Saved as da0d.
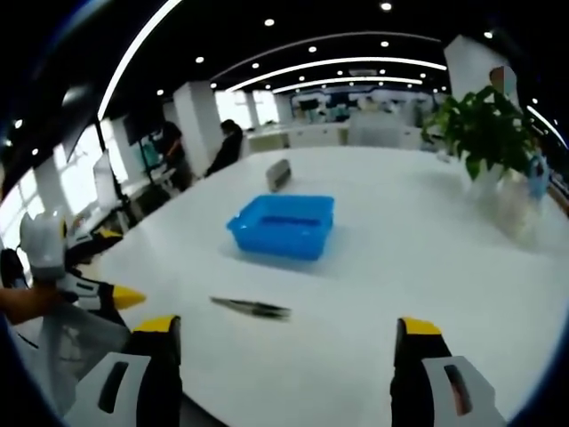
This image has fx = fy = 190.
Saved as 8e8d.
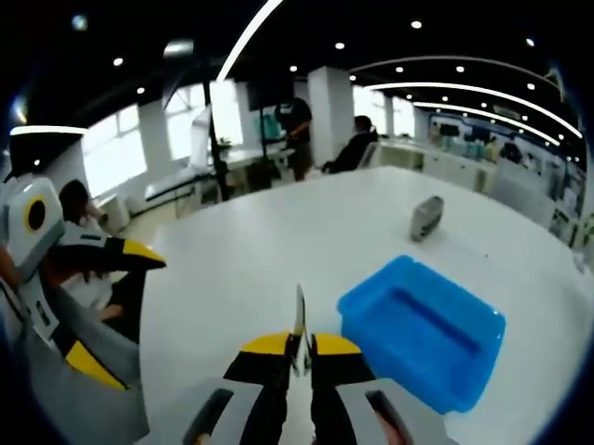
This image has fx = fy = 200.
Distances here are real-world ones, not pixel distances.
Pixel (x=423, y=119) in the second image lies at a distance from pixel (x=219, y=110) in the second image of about 552.9 centimetres.
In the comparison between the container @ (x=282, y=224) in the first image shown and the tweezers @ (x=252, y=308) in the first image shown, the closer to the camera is the tweezers.
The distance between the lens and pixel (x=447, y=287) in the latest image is 17.7 centimetres.
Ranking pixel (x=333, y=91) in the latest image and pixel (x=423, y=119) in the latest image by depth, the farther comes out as pixel (x=423, y=119) in the latest image.
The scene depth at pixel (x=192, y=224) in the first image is 48.1 centimetres.
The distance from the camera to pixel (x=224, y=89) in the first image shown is 390.0 centimetres.
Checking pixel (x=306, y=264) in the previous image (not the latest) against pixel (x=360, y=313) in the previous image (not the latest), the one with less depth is pixel (x=360, y=313) in the previous image (not the latest).
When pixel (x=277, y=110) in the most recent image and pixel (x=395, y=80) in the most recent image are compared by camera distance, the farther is pixel (x=395, y=80) in the most recent image.
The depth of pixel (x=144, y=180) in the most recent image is 303.3 centimetres.
